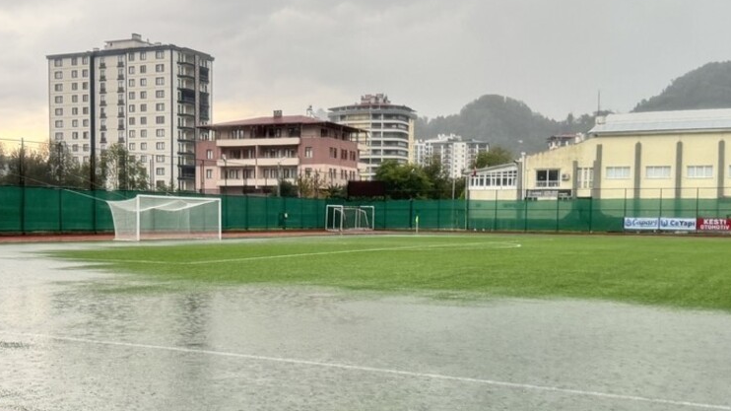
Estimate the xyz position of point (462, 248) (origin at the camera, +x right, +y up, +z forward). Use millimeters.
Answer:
(3662, -1666, 30456)

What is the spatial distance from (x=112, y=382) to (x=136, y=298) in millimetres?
6078

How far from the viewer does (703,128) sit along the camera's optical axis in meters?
64.6

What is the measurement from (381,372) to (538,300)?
6.38 m

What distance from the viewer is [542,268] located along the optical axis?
1978 cm

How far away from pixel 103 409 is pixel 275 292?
26.2ft

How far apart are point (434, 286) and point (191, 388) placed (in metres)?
9.06

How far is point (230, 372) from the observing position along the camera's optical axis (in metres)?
6.36

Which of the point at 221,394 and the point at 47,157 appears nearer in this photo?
the point at 221,394

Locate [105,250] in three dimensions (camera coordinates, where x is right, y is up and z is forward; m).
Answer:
(-8.63, -1.51, 26.23)

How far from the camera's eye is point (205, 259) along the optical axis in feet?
71.5

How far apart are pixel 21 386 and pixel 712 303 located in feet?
32.6

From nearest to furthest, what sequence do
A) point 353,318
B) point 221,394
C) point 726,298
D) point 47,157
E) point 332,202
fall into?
point 221,394, point 353,318, point 726,298, point 47,157, point 332,202

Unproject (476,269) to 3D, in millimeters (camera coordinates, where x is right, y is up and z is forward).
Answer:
(2607, -1525, 18949)

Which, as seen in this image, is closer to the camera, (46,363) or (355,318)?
(46,363)

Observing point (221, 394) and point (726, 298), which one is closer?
point (221, 394)

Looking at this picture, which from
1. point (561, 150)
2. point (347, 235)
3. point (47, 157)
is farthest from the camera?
point (561, 150)

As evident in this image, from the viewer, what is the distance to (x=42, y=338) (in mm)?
7850

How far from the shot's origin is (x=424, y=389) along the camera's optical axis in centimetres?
582

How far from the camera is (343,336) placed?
8.34m

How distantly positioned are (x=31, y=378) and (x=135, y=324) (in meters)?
2.96

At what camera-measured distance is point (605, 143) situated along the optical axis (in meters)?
67.5

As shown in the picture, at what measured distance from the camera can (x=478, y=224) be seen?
5687cm
